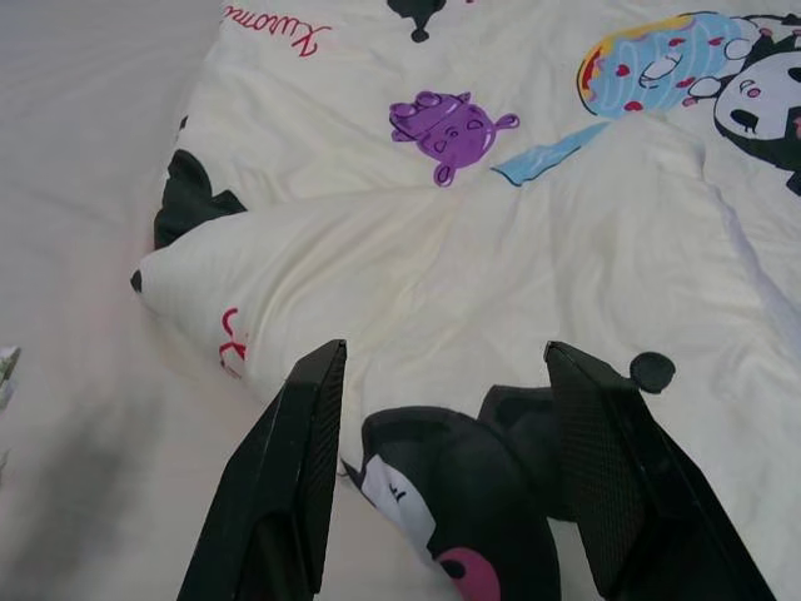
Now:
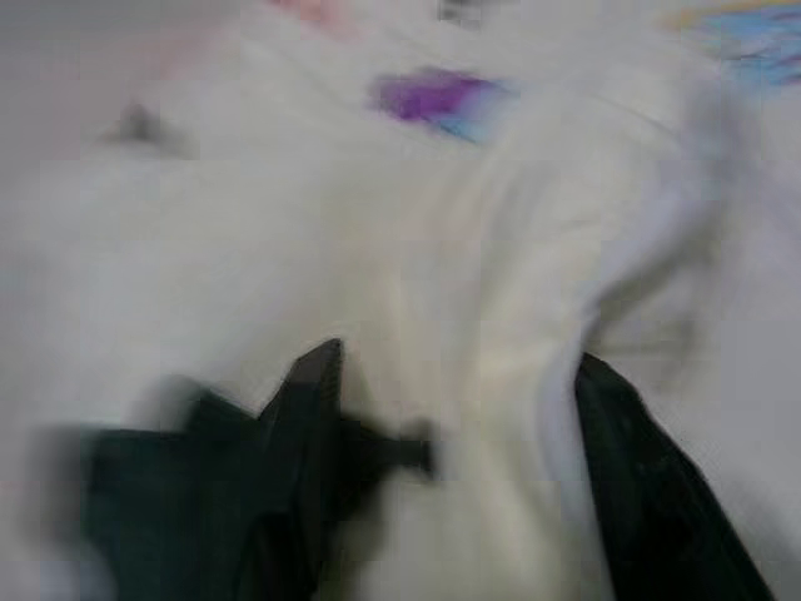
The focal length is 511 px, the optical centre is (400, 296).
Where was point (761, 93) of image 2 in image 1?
[675, 110]
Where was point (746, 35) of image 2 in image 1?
[655, 57]
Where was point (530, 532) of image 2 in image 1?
[678, 396]
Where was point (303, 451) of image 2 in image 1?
on the gripper
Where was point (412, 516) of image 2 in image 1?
hidden
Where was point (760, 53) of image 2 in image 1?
[667, 73]
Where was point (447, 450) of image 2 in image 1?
[625, 374]
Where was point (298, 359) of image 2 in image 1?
on the gripper
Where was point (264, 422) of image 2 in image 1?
on the gripper
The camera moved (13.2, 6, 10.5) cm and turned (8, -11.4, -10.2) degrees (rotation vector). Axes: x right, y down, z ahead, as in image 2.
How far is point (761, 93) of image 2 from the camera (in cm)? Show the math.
In image 1: (675, 110)
Lens distortion: small
Corrected for the turn = (675, 110) rotated by (-8, 11.4, 10.2) degrees = (837, 232)
Disparity in y = 232 - 93 = 139 px
Pixels from centre = 232 - 296 = -64 px
Depth = (focal length * move down - pixels from centre * move ahead) / disparity = (511 * 6 - (-64) * 10.5) / 139 = (3066 - (-672)) / 139 = 3738 / 139 = 26.9 cm
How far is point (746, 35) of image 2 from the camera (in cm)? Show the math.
In image 1: (655, 57)
Lens distortion: small
Corrected for the turn = (655, 57) rotated by (-8, 11.4, 10.2) degrees = (817, 174)
Disparity in y = 174 - 35 = 139 px
Pixels from centre = 174 - 296 = -122 px
Depth = (focal length * move down - pixels from centre * move ahead) / disparity = (511 * 6 - (-122) * 10.5) / 139 = (3066 - (-1281)) / 139 = 4347 / 139 = 31.3 cm
